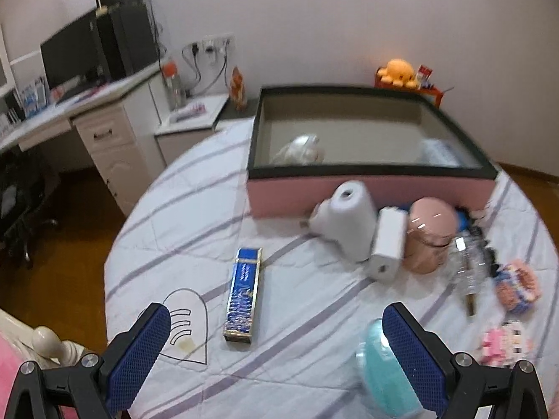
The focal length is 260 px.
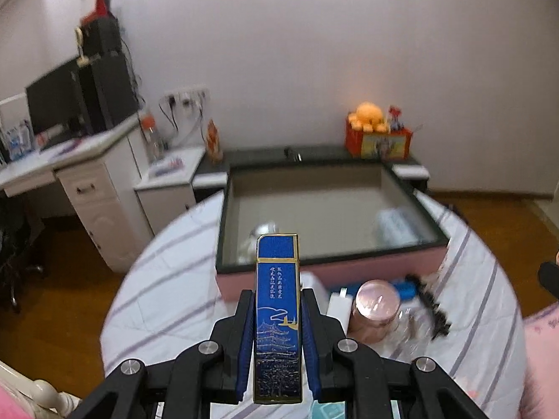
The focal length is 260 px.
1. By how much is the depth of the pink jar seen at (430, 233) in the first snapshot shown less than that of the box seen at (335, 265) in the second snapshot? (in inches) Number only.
3.7
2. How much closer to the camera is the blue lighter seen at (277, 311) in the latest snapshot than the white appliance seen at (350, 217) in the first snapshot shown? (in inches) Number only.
3.5
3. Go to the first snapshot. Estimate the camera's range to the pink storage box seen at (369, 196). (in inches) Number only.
8.4
